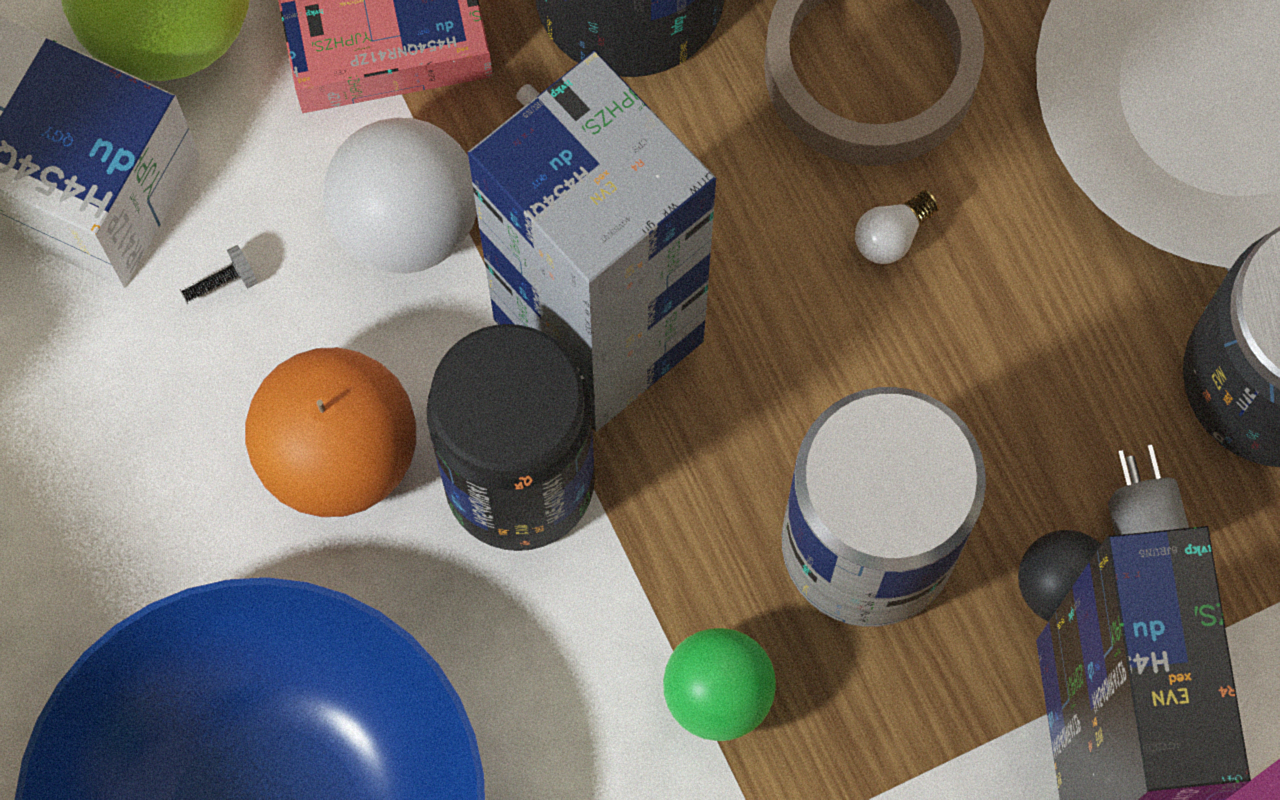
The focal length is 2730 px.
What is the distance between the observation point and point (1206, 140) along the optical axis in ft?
3.972

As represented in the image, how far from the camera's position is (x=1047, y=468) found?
1171 millimetres

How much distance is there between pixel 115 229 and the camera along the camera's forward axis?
114.9 centimetres

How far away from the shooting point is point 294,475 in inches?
43.81

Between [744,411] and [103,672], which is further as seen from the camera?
[744,411]

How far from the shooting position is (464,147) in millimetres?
1214

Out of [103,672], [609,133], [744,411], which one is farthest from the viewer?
[744,411]

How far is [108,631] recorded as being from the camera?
1.100m

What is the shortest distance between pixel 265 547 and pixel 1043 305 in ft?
1.156

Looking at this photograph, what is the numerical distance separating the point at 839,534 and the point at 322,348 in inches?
9.37

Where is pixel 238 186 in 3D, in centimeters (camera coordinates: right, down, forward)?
(-17.8, -9.4, 120.8)

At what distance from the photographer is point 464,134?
1215 mm

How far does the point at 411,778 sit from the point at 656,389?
0.652 feet

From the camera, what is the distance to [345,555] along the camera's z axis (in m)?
1.160

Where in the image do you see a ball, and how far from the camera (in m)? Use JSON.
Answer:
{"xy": [719, 684], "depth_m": 1.097}

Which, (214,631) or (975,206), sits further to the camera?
(975,206)

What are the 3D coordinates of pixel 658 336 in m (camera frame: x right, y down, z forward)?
(0.008, -0.026, 1.123)

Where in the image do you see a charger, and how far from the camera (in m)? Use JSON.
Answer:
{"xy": [1145, 500], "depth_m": 1.130}
